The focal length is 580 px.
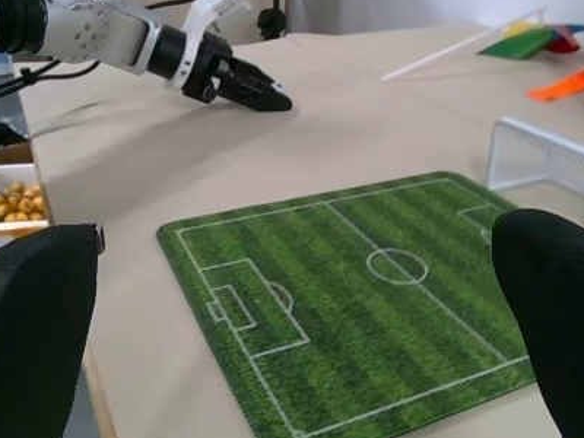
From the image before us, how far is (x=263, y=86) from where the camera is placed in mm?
565

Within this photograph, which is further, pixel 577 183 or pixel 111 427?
pixel 577 183

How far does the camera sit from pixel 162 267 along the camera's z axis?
0.324 meters

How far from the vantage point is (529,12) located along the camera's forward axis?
93.4 cm

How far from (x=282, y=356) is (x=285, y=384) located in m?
0.017

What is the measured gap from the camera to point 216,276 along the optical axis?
0.315 metres

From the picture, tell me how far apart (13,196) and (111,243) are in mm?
1367

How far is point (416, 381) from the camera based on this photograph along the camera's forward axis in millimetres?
248

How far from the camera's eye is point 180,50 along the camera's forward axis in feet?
1.767

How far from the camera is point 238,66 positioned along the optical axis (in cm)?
56.4

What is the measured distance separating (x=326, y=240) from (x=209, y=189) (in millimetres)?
107

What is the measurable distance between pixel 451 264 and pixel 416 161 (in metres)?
0.157

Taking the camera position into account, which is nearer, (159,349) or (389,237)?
(159,349)

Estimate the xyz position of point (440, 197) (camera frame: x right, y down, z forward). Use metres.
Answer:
(0.103, -0.015, 0.406)

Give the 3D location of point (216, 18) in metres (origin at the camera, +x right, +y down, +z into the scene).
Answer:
(-0.072, -0.192, 0.544)

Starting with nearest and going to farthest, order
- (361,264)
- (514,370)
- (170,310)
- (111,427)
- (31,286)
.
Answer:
(31,286) → (111,427) → (514,370) → (170,310) → (361,264)

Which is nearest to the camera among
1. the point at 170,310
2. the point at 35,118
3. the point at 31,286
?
the point at 31,286

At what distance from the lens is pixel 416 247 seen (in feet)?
1.138

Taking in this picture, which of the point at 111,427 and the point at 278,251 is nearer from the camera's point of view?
the point at 111,427

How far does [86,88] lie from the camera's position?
637 millimetres

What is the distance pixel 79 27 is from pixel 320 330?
351 mm

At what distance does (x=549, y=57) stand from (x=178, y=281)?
0.710 meters

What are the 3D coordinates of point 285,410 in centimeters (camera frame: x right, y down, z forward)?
(-0.3, 7.7, 23.3)
